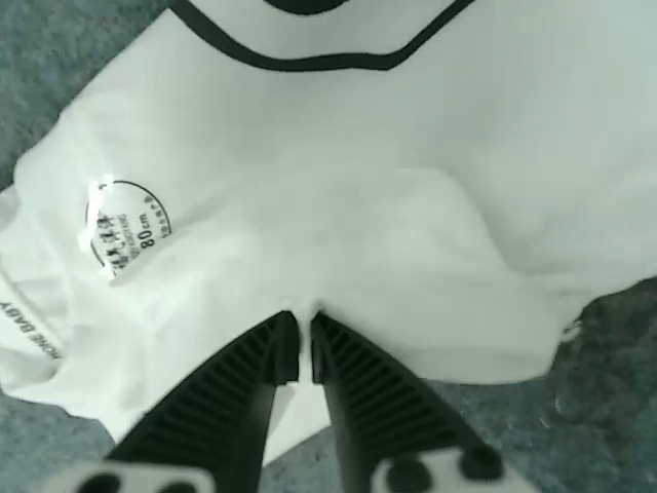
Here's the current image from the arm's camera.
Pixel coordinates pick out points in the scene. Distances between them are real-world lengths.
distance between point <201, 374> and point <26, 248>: 0.068 meters
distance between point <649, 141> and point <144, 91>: 0.133 meters
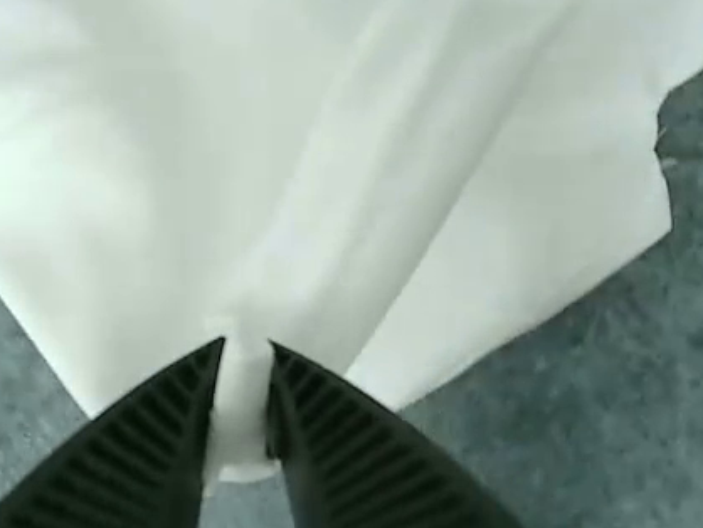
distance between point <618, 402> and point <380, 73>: 0.131 meters
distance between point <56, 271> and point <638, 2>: 0.168 meters
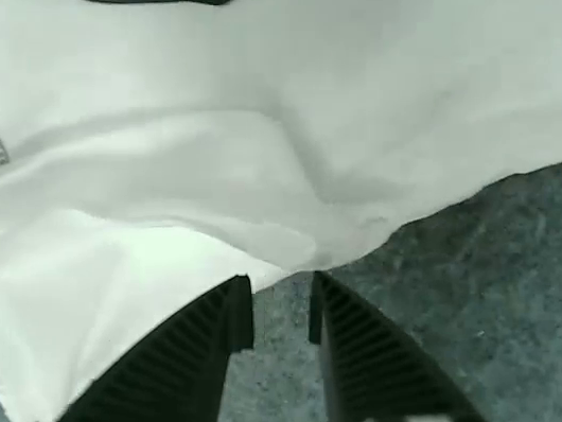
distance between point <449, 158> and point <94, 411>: 0.125 meters
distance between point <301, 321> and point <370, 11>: 0.115 meters
